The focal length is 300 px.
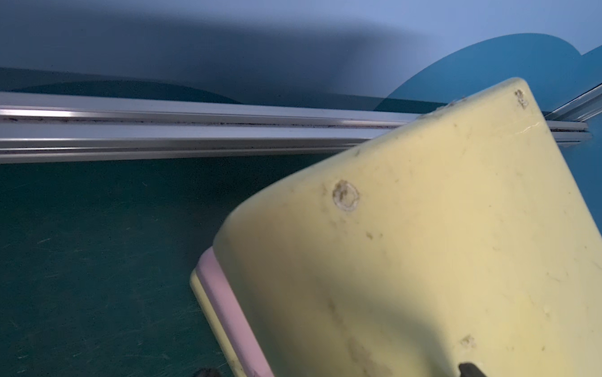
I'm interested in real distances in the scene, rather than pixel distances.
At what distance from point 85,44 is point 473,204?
0.882 ft

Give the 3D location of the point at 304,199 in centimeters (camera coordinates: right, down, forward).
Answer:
(0.2, 0.3, 9.4)

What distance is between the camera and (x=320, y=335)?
8.9cm

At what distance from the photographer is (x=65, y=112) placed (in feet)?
0.695

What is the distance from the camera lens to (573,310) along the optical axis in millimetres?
132

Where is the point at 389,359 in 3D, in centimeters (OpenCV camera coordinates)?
(2.7, 4.8, 8.9)

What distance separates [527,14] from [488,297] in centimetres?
29.4

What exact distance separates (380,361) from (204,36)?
9.38 inches

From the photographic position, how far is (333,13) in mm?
234

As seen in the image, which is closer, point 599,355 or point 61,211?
point 599,355

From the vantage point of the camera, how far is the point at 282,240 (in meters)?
0.091

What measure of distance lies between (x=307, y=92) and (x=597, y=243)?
0.880ft

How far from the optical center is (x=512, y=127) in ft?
0.482

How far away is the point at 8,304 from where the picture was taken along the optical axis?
0.242 meters

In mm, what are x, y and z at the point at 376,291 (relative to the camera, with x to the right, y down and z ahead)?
(24, 30, 93)

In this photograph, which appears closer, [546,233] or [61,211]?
[546,233]

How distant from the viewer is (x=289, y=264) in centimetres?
9.1

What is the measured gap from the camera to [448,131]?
0.126m

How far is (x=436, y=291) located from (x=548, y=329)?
0.232 ft

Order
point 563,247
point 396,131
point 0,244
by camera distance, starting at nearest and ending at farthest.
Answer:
point 396,131, point 563,247, point 0,244

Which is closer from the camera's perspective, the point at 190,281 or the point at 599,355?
the point at 599,355

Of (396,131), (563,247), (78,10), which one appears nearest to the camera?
(396,131)

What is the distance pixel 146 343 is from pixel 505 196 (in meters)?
0.277
